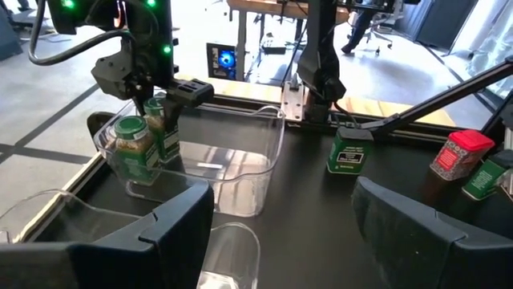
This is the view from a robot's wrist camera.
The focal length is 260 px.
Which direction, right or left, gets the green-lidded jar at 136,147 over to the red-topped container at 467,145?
Right
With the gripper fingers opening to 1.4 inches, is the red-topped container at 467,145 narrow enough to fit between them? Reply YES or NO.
NO
